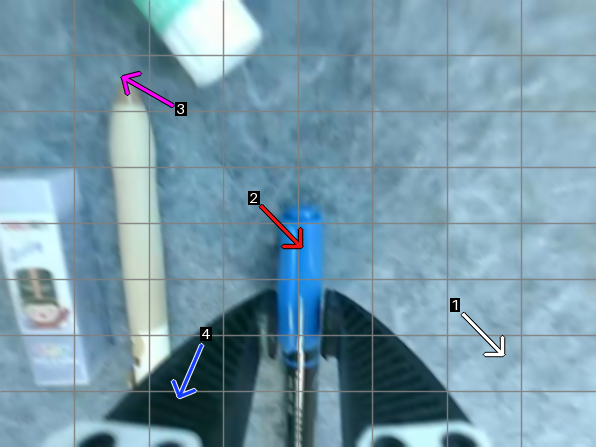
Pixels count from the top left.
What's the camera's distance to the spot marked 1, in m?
0.137
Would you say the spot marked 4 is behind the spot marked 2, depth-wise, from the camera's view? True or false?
false
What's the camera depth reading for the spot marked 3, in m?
0.112
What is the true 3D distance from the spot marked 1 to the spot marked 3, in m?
0.141
